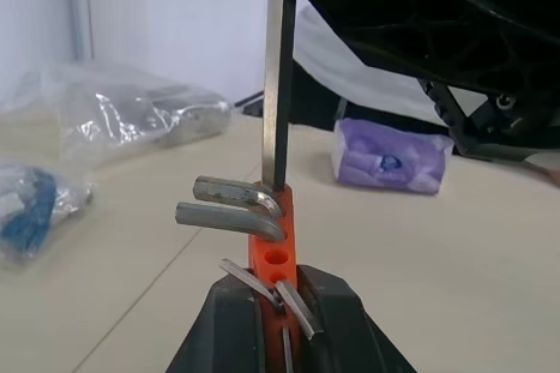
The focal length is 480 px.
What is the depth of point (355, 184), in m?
0.560
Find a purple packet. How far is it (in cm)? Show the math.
Pixel: (375, 155)
Opposite edges: (334, 149), (446, 164)
Size in pixels = √((446 − 334)² + (164 − 149)²) = 113 px
Physical size ≈ 12.9 cm
Distance = focal length × physical size / size in pixels = 480 × 12.9 / 113 = 54.8 cm
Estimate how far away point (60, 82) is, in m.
0.564
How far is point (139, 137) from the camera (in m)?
0.581
